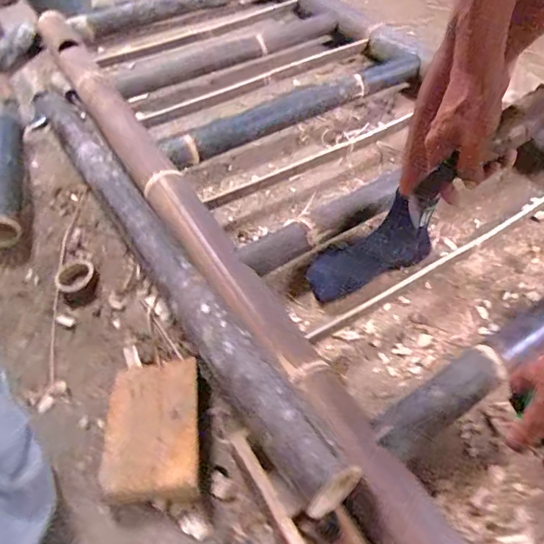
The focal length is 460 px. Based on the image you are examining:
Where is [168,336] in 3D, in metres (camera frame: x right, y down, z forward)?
(-0.158, 0.098, 0.740)

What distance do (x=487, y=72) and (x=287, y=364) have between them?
0.399 m

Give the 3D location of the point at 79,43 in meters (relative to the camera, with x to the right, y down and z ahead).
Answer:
(-0.535, -0.639, 1.305)

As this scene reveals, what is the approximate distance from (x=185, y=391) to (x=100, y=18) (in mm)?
1265

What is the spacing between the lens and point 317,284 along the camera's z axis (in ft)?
2.558

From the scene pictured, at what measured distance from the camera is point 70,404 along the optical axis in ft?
2.258

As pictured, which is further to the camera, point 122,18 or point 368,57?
point 122,18

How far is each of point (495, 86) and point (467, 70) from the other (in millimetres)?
36

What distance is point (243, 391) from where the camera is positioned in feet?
1.851

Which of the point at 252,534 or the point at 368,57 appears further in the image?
the point at 368,57

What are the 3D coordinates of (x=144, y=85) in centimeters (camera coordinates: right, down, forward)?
(-32.5, -48.2, 119.7)

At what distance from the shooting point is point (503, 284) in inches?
29.83

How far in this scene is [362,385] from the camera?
0.669 metres

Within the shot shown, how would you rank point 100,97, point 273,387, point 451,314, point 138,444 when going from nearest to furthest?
1. point 273,387
2. point 138,444
3. point 451,314
4. point 100,97

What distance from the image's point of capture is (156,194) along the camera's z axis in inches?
33.12

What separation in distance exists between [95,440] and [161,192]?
1.359 ft

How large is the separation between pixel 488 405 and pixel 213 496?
38.1cm

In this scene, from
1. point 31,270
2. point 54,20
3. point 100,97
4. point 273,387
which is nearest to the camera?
point 273,387

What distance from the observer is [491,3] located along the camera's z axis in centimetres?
39.7

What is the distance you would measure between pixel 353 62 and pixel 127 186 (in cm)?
78.1

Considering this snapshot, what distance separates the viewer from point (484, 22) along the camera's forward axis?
404mm

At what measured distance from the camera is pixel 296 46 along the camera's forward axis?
1274 millimetres

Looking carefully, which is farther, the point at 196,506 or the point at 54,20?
the point at 54,20
